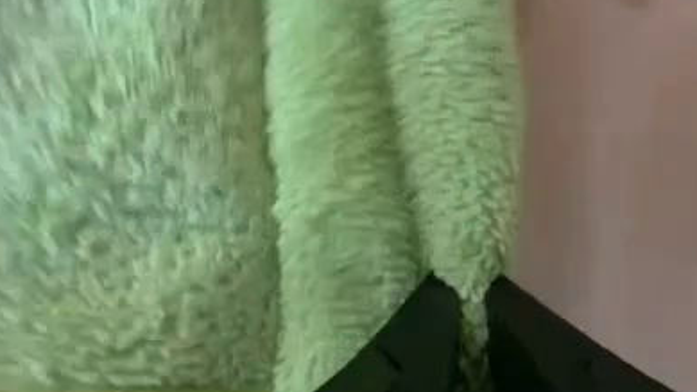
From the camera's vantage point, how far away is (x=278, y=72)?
0.360 feet

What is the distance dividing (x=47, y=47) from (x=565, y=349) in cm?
9.5

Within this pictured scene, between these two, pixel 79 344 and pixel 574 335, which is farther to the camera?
pixel 79 344

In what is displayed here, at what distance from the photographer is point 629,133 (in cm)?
14.7

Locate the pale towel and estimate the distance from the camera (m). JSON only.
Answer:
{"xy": [463, 278], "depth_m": 0.094}

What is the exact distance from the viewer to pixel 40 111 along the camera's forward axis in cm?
10.3

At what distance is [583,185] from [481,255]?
0.060 meters

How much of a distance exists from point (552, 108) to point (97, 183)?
0.101 m

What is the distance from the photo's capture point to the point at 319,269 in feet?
0.347

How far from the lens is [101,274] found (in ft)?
0.347

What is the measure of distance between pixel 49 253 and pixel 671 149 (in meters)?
0.149

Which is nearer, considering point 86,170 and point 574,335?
point 574,335

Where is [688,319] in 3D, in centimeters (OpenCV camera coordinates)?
(9.4, 3.4, 14.9)

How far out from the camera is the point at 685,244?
0.150 metres

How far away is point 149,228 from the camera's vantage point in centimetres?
10.7

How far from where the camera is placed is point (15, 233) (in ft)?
0.337

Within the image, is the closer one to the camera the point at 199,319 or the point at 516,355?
the point at 516,355

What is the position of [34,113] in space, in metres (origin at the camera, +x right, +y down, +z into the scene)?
(-0.051, -0.014, 0.103)
